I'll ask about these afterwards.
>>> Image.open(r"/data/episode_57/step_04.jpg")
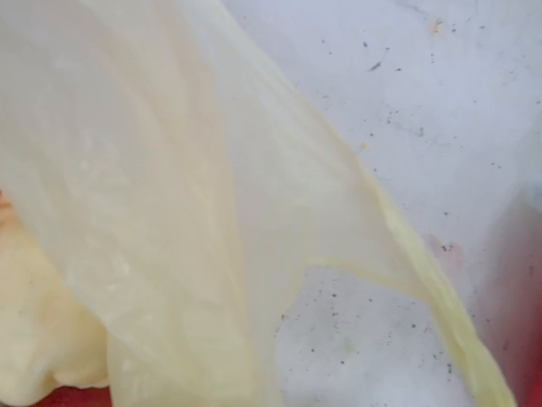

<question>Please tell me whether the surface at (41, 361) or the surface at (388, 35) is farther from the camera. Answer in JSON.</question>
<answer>{"answer": "surface at (388, 35)"}</answer>
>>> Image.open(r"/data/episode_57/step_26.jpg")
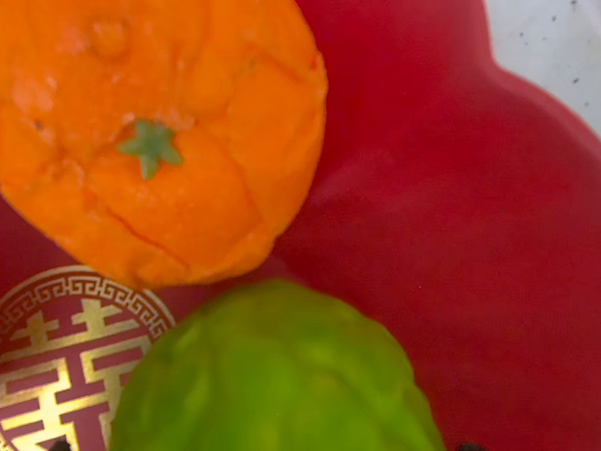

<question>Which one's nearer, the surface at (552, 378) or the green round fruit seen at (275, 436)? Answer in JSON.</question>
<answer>{"answer": "green round fruit seen at (275, 436)"}</answer>
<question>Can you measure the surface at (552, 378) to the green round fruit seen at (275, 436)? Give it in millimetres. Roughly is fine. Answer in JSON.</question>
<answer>{"answer_mm": 64}</answer>
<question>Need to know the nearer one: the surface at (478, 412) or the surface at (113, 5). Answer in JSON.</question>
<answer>{"answer": "surface at (113, 5)"}</answer>
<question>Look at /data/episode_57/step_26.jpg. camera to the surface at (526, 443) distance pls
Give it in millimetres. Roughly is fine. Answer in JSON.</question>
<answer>{"answer_mm": 99}</answer>
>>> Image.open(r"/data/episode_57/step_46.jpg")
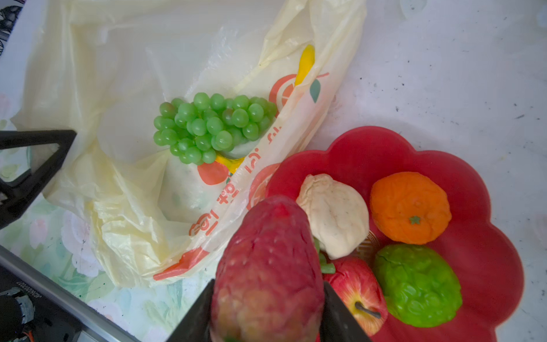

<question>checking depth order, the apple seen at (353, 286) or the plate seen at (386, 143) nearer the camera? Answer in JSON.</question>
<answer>{"answer": "apple"}</answer>
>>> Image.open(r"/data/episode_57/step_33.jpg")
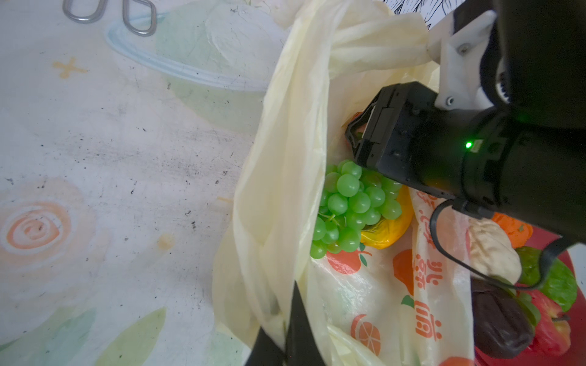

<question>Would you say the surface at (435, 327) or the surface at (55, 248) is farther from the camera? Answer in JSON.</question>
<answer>{"answer": "surface at (435, 327)"}</answer>
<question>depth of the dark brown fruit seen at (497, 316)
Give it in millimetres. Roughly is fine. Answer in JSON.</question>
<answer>{"answer_mm": 183}</answer>
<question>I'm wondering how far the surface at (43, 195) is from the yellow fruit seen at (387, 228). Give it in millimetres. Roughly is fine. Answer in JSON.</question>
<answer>{"answer_mm": 293}</answer>
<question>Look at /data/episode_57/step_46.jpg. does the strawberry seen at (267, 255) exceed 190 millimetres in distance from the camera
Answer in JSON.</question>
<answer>{"answer": false}</answer>
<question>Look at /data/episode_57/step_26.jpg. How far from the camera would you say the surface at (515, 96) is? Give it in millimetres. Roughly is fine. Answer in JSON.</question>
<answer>{"answer_mm": 89}</answer>
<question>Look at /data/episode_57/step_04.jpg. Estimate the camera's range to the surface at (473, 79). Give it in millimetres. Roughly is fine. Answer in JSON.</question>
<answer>{"answer_mm": 288}</answer>
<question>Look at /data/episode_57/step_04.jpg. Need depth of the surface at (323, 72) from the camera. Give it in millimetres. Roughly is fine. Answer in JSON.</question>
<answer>{"answer_mm": 233}</answer>
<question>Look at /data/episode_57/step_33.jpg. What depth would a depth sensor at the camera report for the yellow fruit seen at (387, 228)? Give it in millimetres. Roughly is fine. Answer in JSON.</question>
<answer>{"answer_mm": 213}</answer>
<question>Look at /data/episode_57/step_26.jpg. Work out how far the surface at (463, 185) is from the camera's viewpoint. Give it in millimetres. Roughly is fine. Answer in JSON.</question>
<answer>{"answer_mm": 101}</answer>
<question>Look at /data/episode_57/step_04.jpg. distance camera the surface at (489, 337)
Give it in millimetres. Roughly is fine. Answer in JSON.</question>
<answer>{"answer_mm": 255}</answer>
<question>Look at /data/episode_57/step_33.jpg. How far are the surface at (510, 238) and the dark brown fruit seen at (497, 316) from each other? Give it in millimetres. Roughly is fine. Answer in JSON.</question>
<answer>{"answer_mm": 110}</answer>
